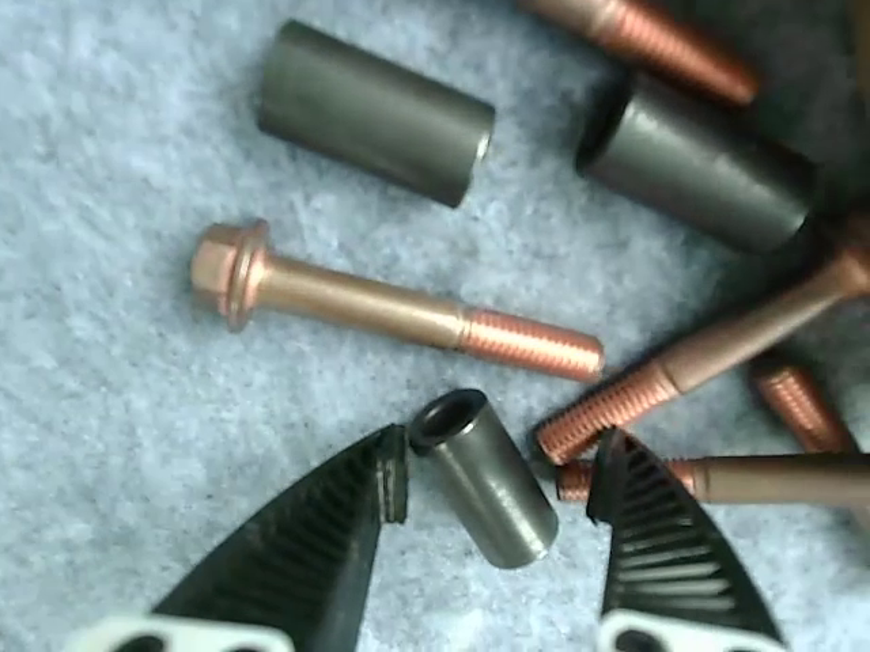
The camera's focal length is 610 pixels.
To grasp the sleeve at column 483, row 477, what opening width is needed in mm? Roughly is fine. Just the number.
16
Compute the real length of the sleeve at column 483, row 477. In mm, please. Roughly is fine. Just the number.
36
